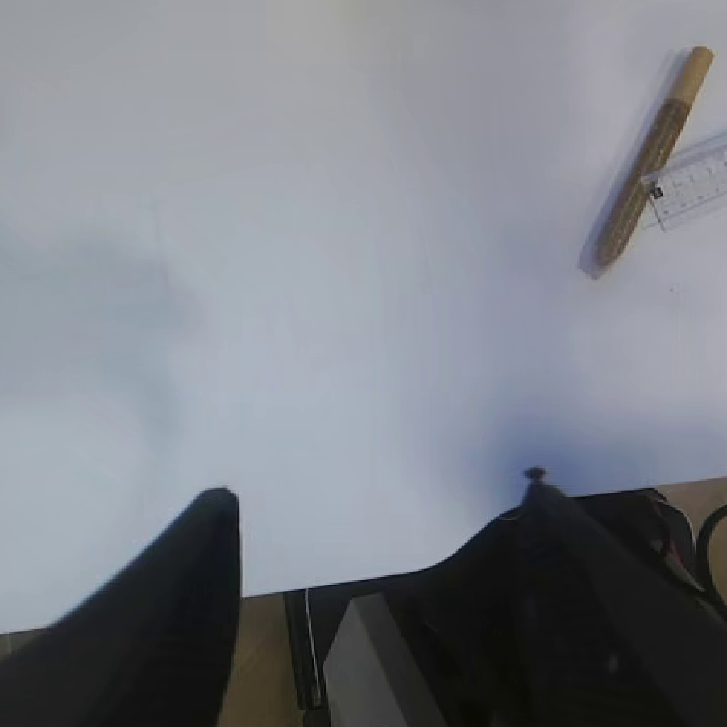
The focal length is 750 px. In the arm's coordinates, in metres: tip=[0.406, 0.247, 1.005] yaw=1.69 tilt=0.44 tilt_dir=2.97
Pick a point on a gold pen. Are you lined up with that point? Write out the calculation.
Gold pen: pixel (655, 153)
Going straight down, the gripper lands at: (302, 436)
Gap right in the image ~ 0.175 m
Gap up in the image ~ 0.142 m
Image right, in the arm's axes = (cos(yaw), sin(yaw)) = (cos(1.69), sin(1.69)) = (-0.119, 0.993)
Image up, in the arm's axes = (-sin(yaw), cos(yaw)) = (-0.993, -0.119)
Move = gap right * image right + gap up * image up = 0.175 * (-0.119, 0.993) + 0.142 * (-0.993, -0.119) = (-0.162, 0.157) m
Target = tip + move = (0.406, 0.247) + (-0.162, 0.157) = (0.244, 0.404) m
Distance to move = sqrt((-0.162)**2 + 0.157**2) = 0.226 m
Lined up (within 0.02 m)? 0.226 >= 0.02, so no
